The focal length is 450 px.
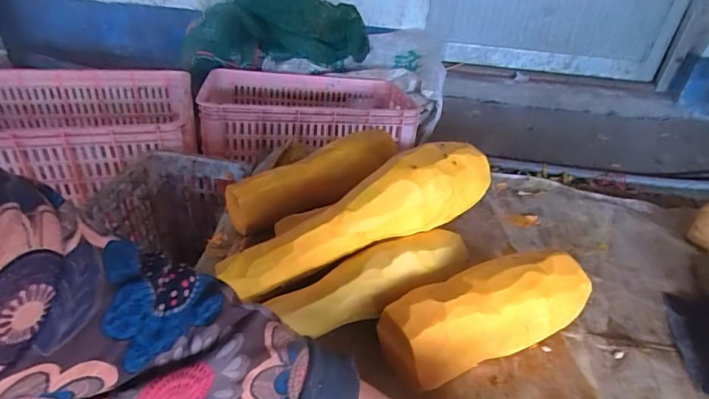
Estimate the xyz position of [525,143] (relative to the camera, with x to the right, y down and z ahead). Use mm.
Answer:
(629, -203, 1671)

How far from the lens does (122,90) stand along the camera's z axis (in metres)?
1.14

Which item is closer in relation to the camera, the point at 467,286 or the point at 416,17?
the point at 467,286

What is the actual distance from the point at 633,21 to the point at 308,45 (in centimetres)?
121.1

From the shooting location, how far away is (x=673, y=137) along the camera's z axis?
1.63 m

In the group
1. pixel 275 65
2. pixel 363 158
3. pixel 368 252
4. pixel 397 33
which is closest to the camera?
pixel 368 252

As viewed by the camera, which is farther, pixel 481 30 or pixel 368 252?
pixel 481 30

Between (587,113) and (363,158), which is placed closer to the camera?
(363,158)

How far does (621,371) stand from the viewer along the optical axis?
510mm

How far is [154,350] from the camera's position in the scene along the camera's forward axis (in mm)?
220

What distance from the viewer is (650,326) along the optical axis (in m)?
0.58

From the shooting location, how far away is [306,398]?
0.816ft

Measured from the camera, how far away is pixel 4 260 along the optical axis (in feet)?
0.58

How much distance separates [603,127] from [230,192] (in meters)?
1.47

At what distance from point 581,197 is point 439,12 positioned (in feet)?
3.71

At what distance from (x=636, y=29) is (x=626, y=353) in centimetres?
158.5

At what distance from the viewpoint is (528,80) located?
179.1 centimetres

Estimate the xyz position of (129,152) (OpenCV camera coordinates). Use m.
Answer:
(-0.440, -0.090, 0.887)

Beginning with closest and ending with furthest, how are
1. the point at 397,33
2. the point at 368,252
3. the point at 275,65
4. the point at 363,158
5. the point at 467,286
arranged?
the point at 467,286 → the point at 368,252 → the point at 363,158 → the point at 275,65 → the point at 397,33

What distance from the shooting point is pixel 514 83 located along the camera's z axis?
178.8 centimetres

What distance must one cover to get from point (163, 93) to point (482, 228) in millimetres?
869

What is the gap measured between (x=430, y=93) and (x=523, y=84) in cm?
65.2

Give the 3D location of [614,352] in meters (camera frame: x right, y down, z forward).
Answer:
(0.310, 0.183, 0.529)
